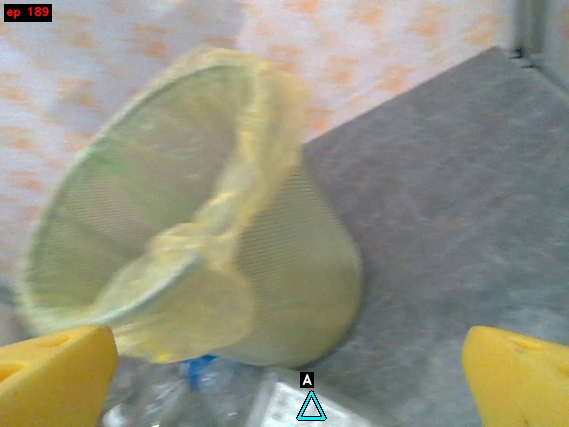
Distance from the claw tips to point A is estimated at 30 cm.
